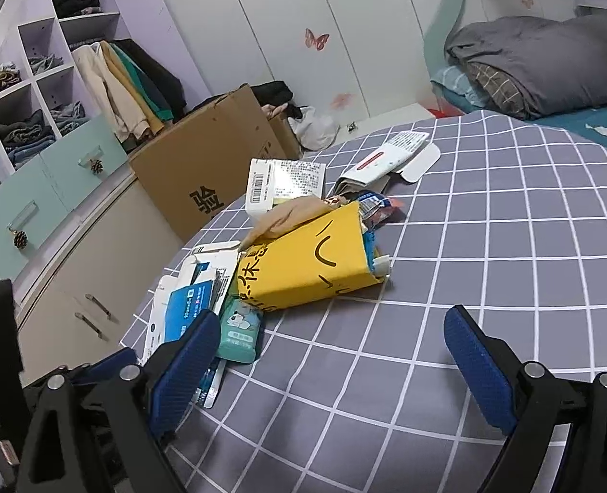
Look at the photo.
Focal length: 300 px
Point (421, 34) lies at a distance from the green tissue pack near (239, 331) of about 157.3cm.
As far as I can tell, the green tissue pack near (239, 331) is 19.5cm from the camera.
Between point (463, 281) and point (206, 458), the distance is 20.1cm.
Going straight from point (457, 296) to point (558, 75) covers 103.4cm.
The depth of point (421, 34) exceeds that of point (207, 111) by 32.3cm.
The estimated depth of point (558, 75) from the camera is 57.7cm.
The distance from the camera to point (463, 281) is 16.6cm.
